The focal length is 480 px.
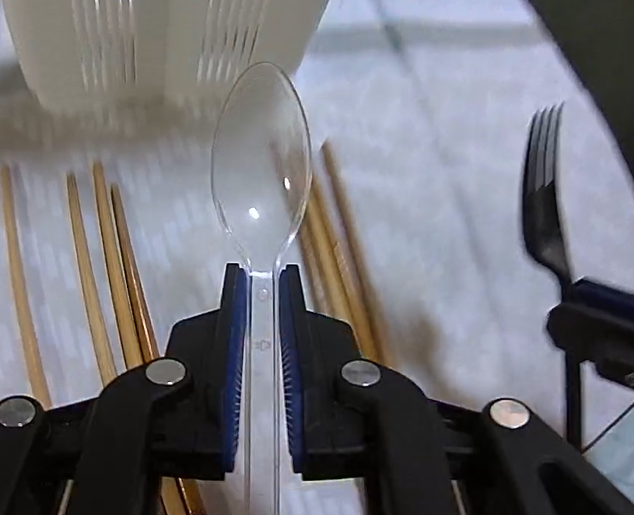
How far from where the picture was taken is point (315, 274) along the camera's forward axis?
0.216 metres

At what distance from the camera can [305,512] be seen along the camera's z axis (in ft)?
0.606

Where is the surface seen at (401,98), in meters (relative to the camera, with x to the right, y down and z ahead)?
(0.050, -0.090, 0.263)

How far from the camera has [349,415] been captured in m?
0.078

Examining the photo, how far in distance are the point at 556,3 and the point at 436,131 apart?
640mm

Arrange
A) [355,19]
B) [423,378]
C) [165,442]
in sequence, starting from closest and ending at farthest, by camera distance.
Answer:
[165,442] < [423,378] < [355,19]

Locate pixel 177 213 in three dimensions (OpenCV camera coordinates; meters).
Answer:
(-0.061, -0.019, 0.205)

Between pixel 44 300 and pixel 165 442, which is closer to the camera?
pixel 165 442

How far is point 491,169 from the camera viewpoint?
10.51 inches

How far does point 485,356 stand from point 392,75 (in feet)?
0.545

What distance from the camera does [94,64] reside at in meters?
0.178

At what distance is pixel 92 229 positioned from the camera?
0.190 metres

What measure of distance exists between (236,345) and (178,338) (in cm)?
1.3

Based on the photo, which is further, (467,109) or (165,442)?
(467,109)

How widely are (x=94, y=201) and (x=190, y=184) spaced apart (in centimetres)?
4.5

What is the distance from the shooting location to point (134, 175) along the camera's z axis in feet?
0.667

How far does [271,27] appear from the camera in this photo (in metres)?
0.187

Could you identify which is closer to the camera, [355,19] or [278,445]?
[278,445]

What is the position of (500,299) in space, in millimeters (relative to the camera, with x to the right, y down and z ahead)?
(98, 26, 243)

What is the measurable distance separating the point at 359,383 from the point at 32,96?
21.2cm

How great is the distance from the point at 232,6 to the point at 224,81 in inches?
2.10

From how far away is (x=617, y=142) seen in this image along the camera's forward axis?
718 mm

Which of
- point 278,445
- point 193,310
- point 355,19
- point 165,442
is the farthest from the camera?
point 355,19
